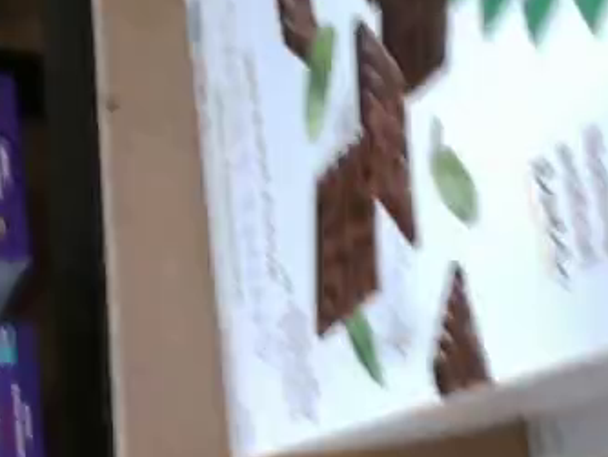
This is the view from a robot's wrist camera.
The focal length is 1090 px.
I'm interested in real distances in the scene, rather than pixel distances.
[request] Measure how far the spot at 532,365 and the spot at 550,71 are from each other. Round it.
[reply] approximately 4 centimetres
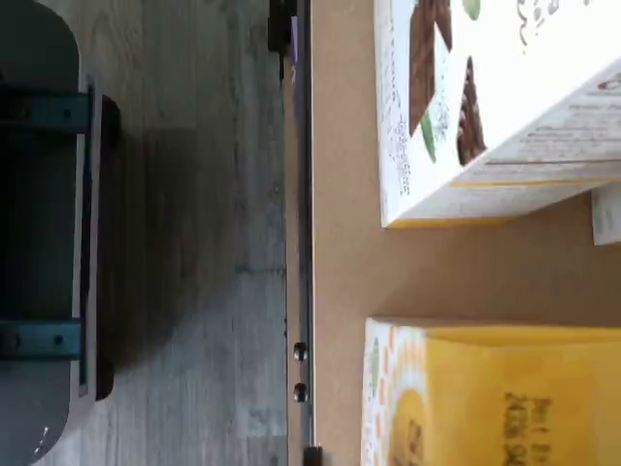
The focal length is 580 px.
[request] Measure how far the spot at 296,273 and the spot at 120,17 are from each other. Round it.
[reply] approximately 54 centimetres
